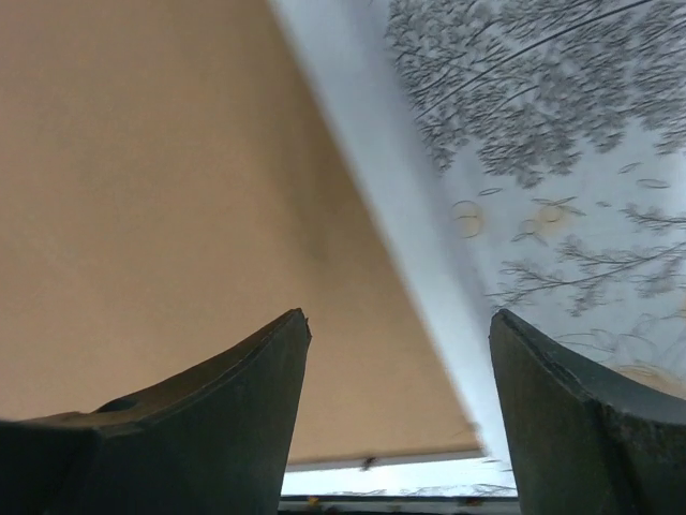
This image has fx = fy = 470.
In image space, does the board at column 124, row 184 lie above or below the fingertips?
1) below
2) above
2

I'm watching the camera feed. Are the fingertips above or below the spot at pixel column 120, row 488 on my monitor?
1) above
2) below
1

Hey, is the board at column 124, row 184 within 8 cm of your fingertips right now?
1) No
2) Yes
1

